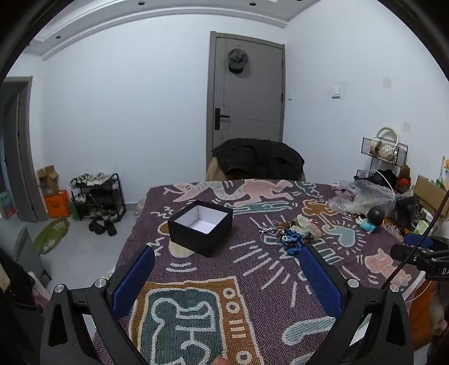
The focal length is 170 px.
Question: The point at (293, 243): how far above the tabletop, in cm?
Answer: 1.5

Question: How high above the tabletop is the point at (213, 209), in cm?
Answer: 4.2

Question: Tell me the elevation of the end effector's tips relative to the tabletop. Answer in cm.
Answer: 17.1

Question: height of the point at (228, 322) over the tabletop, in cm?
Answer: 0.0

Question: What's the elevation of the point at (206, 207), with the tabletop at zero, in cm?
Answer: 4.1

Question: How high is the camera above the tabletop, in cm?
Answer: 25.7

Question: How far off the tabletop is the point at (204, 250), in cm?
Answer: 1.6

